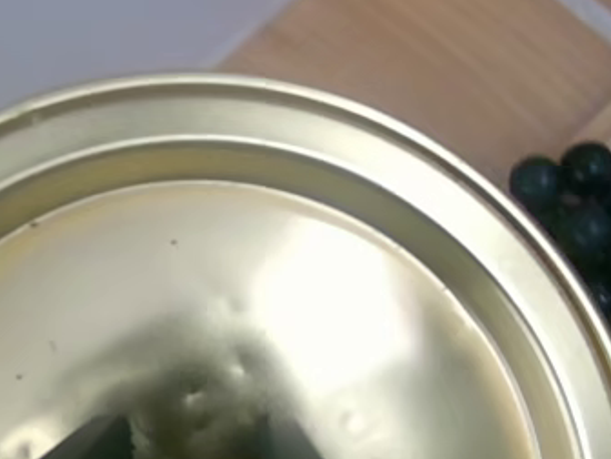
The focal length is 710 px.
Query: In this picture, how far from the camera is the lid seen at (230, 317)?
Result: Approximately 14.3 cm.
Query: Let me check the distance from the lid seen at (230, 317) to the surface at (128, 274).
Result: It comes to 2.3 cm.
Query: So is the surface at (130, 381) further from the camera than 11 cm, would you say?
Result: Yes.
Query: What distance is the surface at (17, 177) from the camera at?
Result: Around 14.2 cm.
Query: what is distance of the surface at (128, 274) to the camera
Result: Depth: 14.4 cm.
